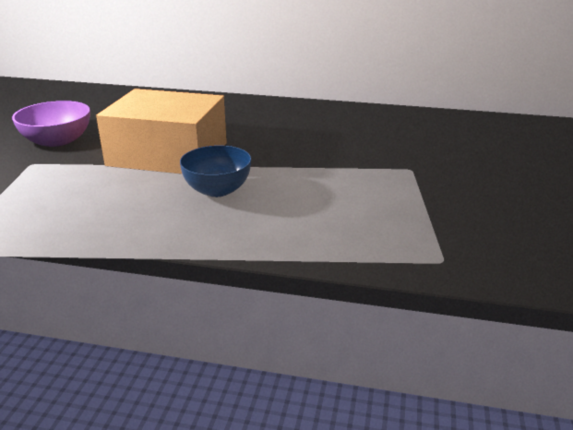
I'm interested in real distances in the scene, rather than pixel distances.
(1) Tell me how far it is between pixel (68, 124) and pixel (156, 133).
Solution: 19.9 centimeters
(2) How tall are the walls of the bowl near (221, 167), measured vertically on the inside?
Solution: 4.9 centimeters
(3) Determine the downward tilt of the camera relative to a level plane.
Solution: 30 degrees
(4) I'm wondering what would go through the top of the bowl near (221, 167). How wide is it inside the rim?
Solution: 10.7 centimeters
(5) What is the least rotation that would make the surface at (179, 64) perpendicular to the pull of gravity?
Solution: 90 degrees
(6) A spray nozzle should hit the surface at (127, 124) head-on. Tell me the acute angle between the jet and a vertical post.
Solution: 90 degrees
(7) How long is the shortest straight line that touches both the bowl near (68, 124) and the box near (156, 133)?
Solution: 7.6 centimeters
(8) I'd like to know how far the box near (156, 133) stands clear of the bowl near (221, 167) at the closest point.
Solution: 1.0 centimeters
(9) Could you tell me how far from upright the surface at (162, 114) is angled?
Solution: 90 degrees
